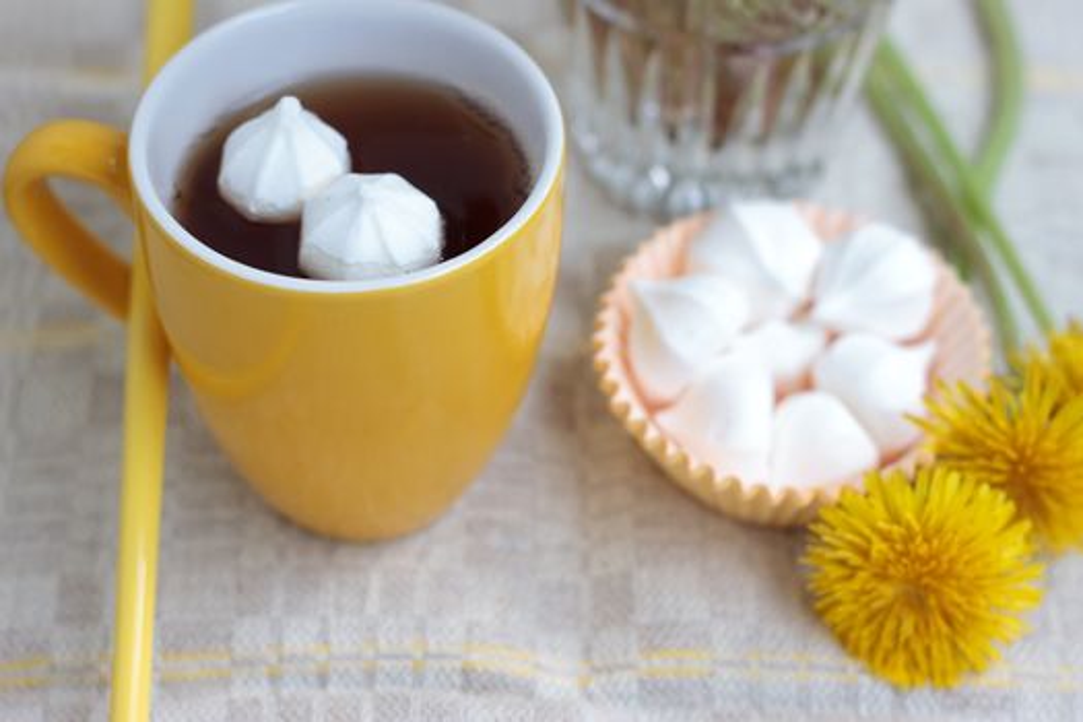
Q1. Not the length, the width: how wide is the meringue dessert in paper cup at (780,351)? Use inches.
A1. 2.9 in.

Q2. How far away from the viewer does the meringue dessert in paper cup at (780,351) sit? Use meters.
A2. 0.439 m.

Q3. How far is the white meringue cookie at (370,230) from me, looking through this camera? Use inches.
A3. 14.6 in.

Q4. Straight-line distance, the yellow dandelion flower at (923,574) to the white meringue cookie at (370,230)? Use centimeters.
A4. 11.7 cm.

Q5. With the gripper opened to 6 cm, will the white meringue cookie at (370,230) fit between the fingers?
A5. Yep.

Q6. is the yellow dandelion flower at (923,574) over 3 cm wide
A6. Yep.

